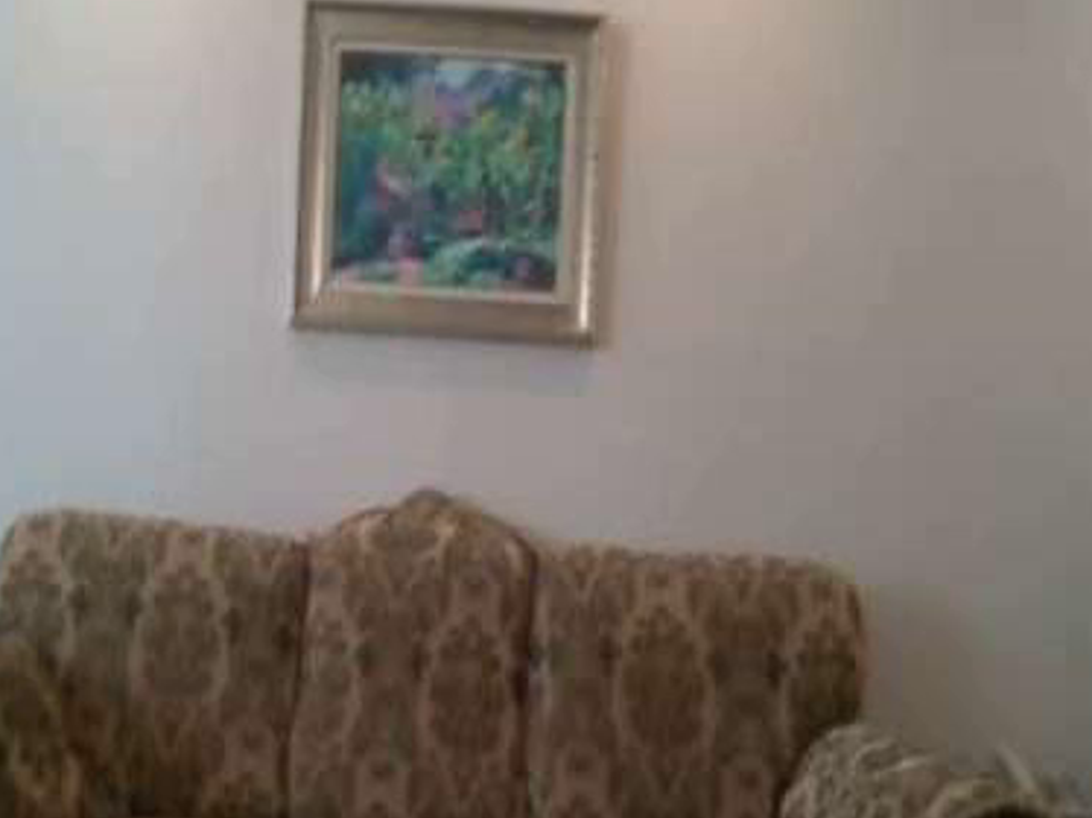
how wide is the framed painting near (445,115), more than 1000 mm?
no
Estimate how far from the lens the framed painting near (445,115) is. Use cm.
I'd say 248.3 cm.
